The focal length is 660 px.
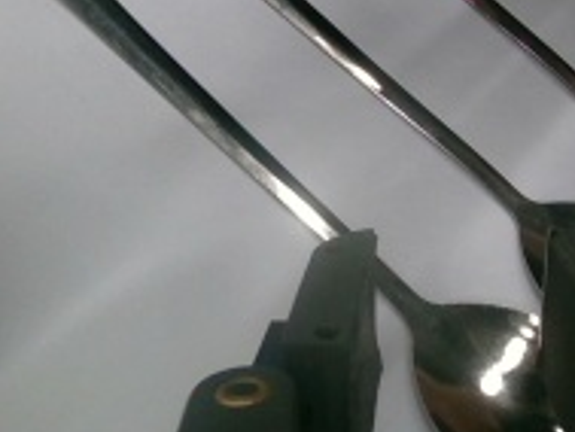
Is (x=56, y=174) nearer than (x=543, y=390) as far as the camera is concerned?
No

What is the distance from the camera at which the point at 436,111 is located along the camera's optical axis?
16.4 centimetres

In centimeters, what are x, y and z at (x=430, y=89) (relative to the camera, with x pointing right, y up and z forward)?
(3.7, 3.2, 16.6)

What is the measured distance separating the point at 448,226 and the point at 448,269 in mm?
11

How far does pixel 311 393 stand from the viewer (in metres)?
0.072

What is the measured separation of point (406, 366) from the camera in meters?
0.136

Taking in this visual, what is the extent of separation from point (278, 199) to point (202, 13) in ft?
0.170

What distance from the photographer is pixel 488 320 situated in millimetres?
133

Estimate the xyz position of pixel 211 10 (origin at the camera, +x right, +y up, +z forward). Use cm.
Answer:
(-1.8, 5.0, 16.7)

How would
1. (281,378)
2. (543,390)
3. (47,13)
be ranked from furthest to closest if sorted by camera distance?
1. (47,13)
2. (543,390)
3. (281,378)

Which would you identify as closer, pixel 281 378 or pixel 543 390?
pixel 281 378

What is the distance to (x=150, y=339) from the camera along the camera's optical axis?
13.3 cm

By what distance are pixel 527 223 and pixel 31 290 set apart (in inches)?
4.21

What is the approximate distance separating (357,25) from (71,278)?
0.303 feet

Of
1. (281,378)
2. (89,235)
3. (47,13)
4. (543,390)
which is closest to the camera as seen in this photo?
(281,378)

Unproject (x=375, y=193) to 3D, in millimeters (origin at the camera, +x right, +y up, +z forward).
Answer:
(21, 5, 152)

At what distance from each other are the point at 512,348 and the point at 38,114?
110 millimetres

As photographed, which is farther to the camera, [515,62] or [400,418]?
[515,62]

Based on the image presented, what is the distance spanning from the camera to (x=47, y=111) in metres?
0.151

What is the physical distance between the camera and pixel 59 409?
12.6 cm

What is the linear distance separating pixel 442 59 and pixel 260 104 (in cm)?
5.1

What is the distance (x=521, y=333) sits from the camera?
0.421ft

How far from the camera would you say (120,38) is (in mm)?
161
